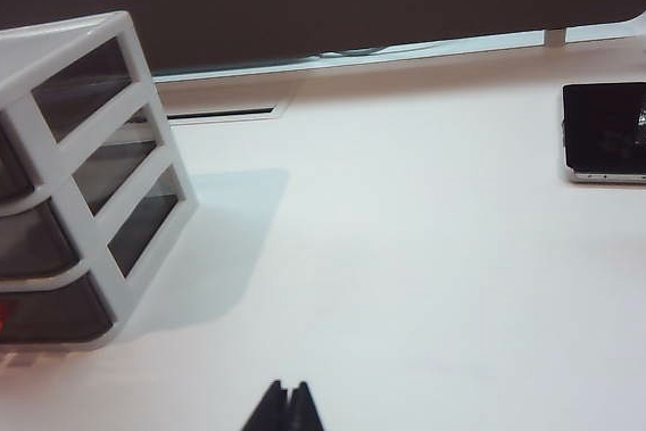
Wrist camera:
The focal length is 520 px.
To be in line with the drawer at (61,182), the fingertips should slide 14.3 centimeters left.
Along the tool axis, the drawer sits beyond the tool tip by 17.6 centimeters.
To be level with the dark phone, the gripper must still advance 32.2 centimeters.
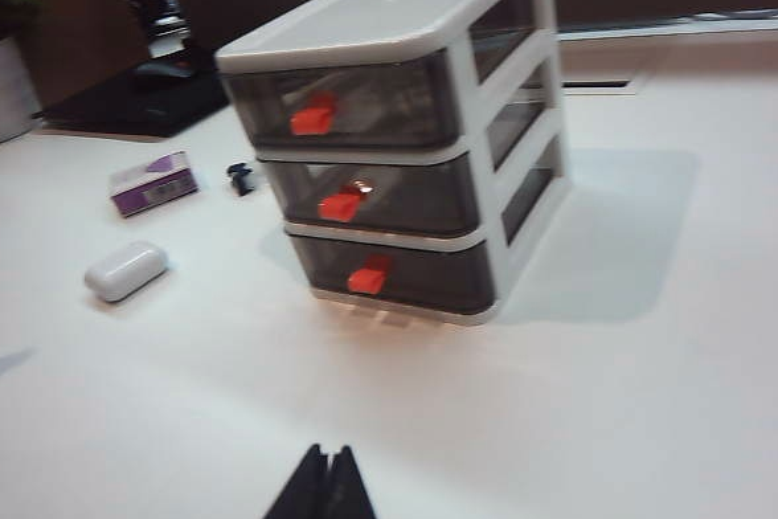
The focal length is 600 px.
To be in line with the drawer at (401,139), the fingertips should slide 1.1 centimeters right.
Along the tool axis, the drawer sits beyond the tool tip by 19.6 centimeters.
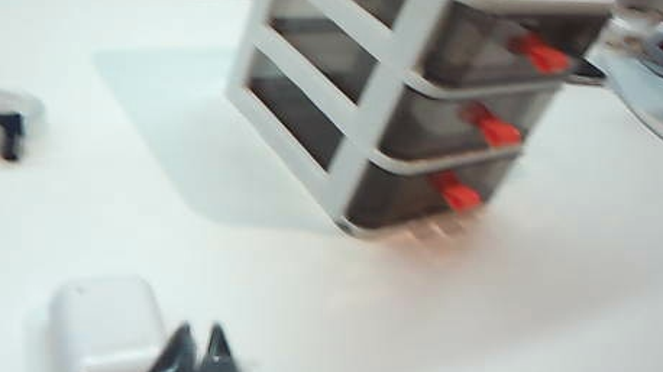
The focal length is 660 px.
To be in line with the earphone case at (102,337), the fingertips should slide 5.2 centimeters left.
Along the tool axis, the earphone case at (102,337) sits beyond the tool tip by 10.4 centimeters.
